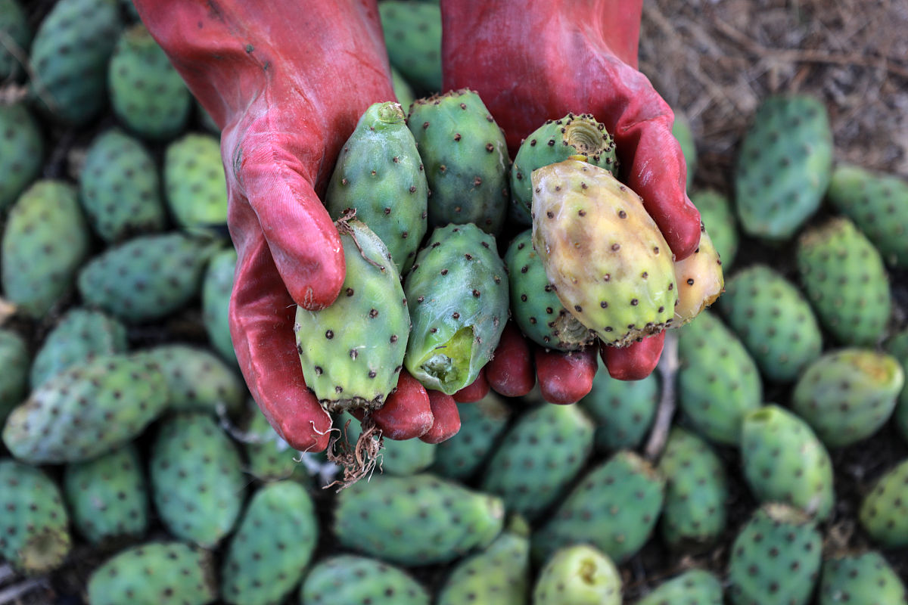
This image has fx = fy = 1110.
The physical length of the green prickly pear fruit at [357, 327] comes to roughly 7 centimetres.
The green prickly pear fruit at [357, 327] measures 4 centimetres across.
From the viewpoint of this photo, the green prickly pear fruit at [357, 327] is 44 centimetres away.
